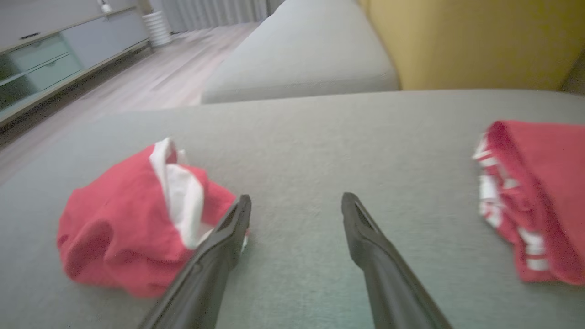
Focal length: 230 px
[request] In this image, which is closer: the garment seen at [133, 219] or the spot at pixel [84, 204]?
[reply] the garment seen at [133, 219]
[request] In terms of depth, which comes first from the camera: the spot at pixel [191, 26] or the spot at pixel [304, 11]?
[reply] the spot at pixel [304, 11]
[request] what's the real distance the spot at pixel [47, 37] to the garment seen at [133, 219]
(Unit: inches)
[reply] 102.0 inches
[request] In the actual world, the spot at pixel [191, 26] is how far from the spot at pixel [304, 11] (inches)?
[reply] 125.9 inches
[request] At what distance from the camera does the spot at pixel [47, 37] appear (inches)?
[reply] 63.6 inches
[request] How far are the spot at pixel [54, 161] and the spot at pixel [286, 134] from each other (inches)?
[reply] 17.4 inches
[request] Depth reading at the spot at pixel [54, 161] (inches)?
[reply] 15.7 inches
